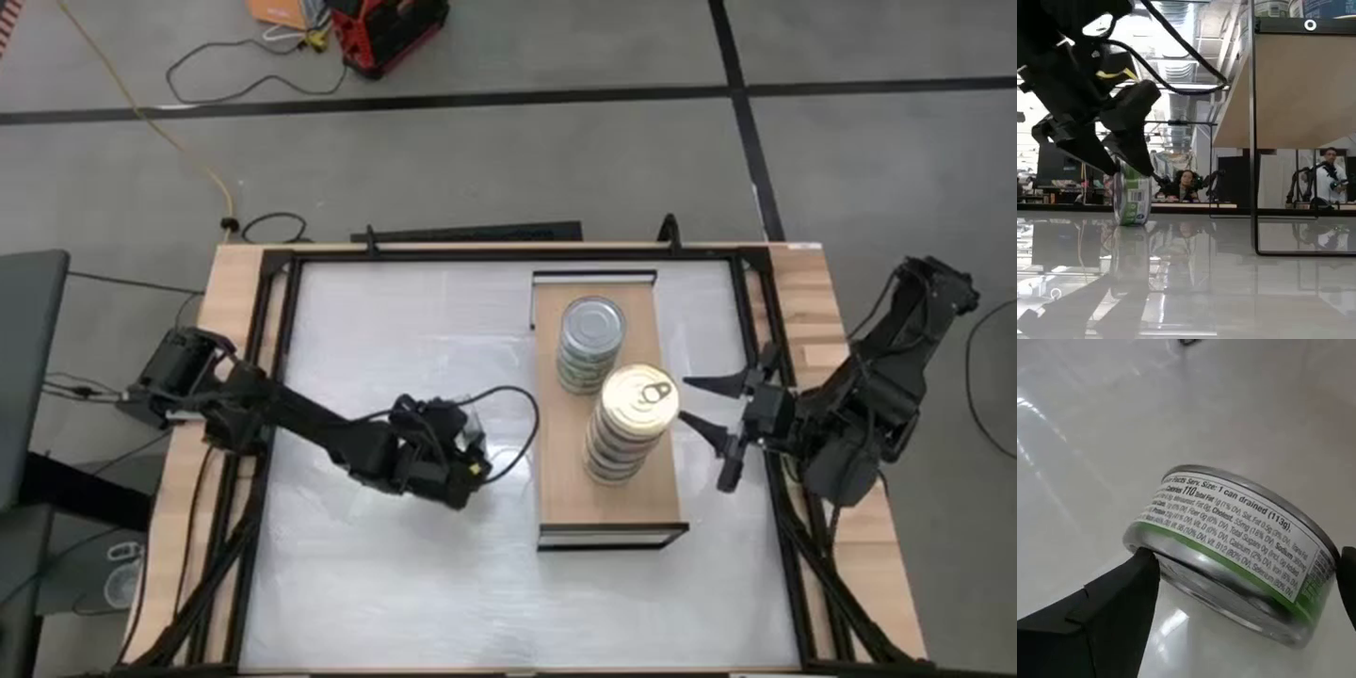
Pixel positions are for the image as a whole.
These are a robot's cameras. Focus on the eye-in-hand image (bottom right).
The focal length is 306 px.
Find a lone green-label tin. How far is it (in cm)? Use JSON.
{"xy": [1231, 548], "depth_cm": 8.9}
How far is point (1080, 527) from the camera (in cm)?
19.6
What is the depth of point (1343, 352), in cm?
27.7
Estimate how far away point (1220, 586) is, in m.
0.090
